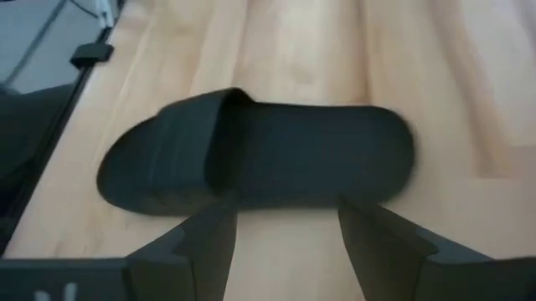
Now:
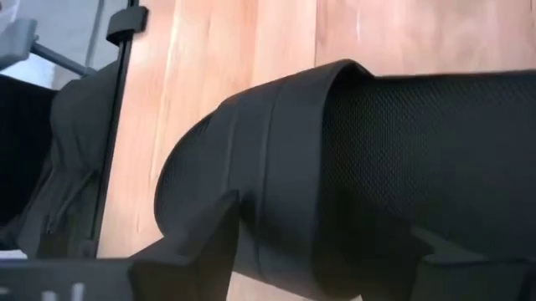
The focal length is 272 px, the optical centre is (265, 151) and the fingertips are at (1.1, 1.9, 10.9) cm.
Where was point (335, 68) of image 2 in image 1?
[224, 92]
